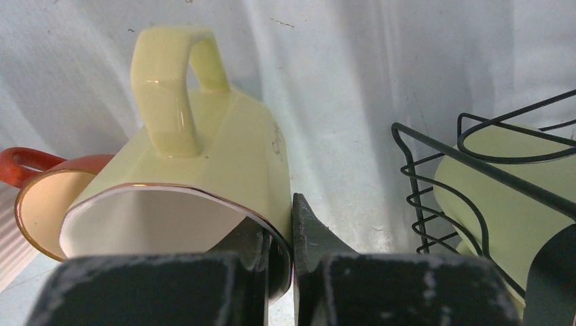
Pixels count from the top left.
### If a scanner bar swept this photo starting at its right side, which would it pass over sooner, the tan cup at (51, 183) or the pale yellow-green mug at (195, 176)?
the pale yellow-green mug

### Assuming the pale yellow-green mug at (195, 176) and the tan cup at (51, 183) were identical in real size, which would cover fewer pixels, the tan cup at (51, 183) or the pale yellow-green mug at (195, 176)?
the tan cup

### If the aim is to nudge the tan cup at (51, 183) so it ends up further from the pale yellow-green mug at (195, 176), should the gripper contact the tan cup at (51, 183) on its right or left side from the camera's perspective?
right

### Dragging both straight at the camera, does the tan cup at (51, 183) reach it before the pale yellow-green mug at (195, 176)?
no

